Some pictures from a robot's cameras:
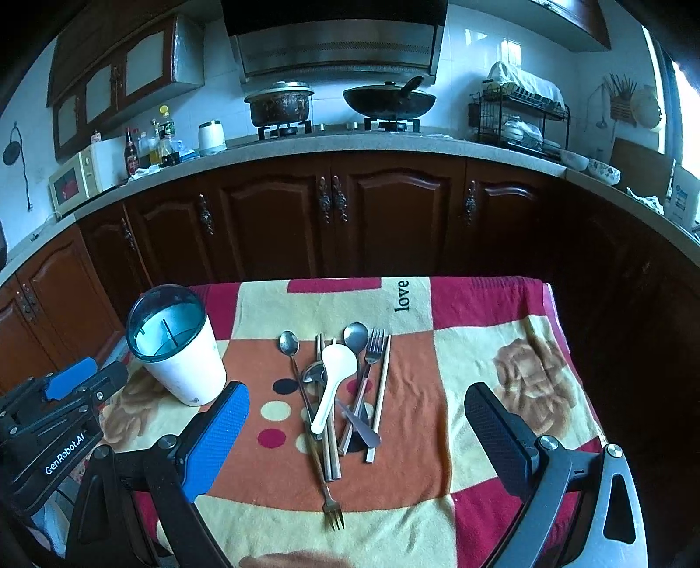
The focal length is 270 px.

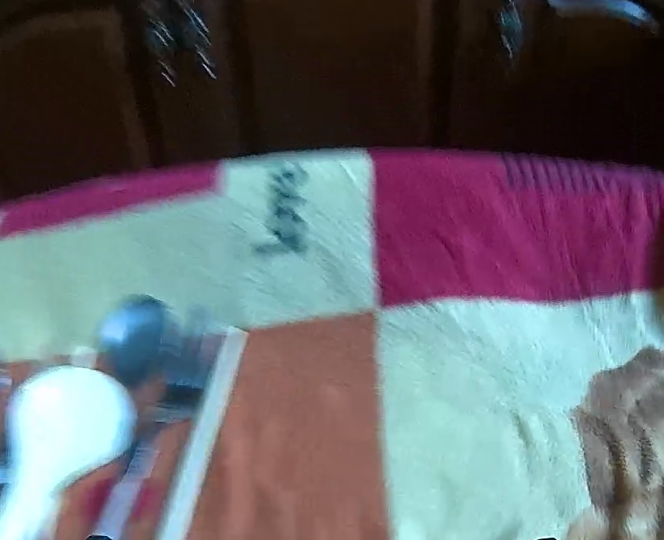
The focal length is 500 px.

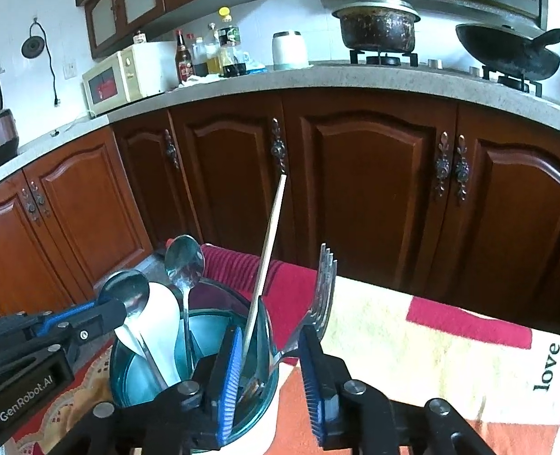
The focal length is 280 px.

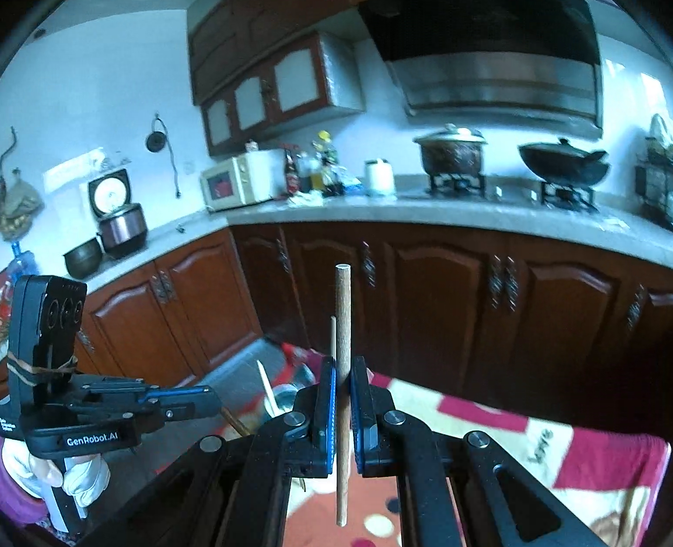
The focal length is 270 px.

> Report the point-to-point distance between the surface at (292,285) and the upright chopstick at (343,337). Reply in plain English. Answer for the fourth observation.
The direct distance between the surface at (292,285) and the upright chopstick at (343,337) works out to 106.7 cm.
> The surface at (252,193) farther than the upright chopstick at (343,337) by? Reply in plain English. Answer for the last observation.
The range offset of the surface at (252,193) beyond the upright chopstick at (343,337) is 125.5 cm.
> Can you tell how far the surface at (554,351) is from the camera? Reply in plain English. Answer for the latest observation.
The surface at (554,351) is at a depth of 56.5 cm.
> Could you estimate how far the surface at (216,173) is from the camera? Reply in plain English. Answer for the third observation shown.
The scene depth at the surface at (216,173) is 86.1 cm.
